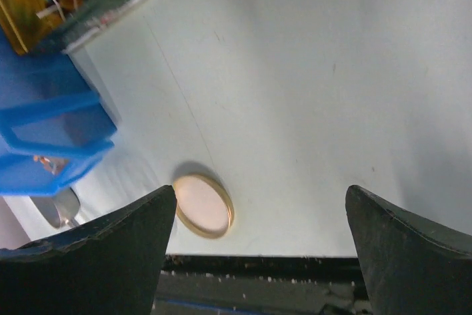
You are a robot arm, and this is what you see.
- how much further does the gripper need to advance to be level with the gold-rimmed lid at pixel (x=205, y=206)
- 3.4 inches
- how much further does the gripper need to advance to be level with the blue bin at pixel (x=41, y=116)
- 5.5 inches
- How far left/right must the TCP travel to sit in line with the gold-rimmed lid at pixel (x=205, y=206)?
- 2.5 inches left
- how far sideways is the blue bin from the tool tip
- 9.0 inches left
